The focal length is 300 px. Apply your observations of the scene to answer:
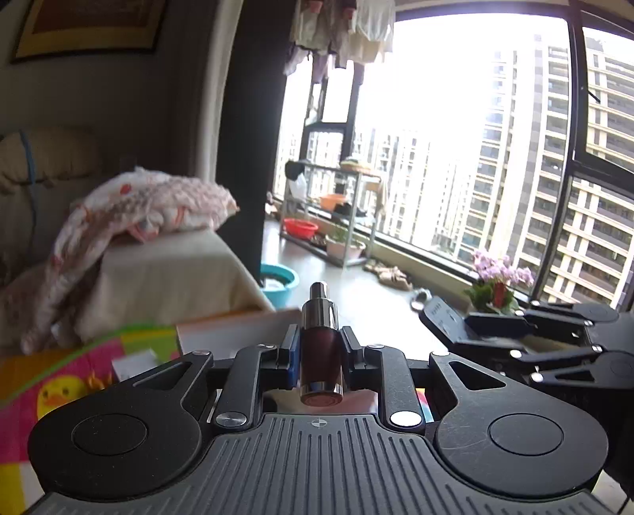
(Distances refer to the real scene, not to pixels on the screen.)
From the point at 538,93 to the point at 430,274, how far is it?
1.629m

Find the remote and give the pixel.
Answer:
[440, 317]

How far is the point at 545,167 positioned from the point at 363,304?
5.257 feet

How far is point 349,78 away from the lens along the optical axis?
2.434 meters

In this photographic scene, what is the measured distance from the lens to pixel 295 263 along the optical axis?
2.314 m

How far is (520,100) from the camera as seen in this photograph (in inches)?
60.24

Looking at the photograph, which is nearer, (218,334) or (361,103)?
(218,334)

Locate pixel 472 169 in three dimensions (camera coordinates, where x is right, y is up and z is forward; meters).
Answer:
(1.199, 0.712, 1.991)

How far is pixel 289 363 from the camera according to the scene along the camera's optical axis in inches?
3.90

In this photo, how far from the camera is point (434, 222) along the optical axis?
2.297 metres

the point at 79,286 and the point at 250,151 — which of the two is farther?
the point at 250,151

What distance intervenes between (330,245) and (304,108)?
1711mm

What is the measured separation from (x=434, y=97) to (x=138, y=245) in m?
2.433

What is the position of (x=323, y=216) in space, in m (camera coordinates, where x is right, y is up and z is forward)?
(0.062, 0.444, 2.909)

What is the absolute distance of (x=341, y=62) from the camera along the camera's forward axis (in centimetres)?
151.6

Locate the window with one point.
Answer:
[476,130]

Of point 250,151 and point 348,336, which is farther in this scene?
point 250,151

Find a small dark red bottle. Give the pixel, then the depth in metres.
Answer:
(320,359), 0.122 metres

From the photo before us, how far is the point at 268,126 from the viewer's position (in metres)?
1.027

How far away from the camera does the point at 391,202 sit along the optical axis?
2489 millimetres
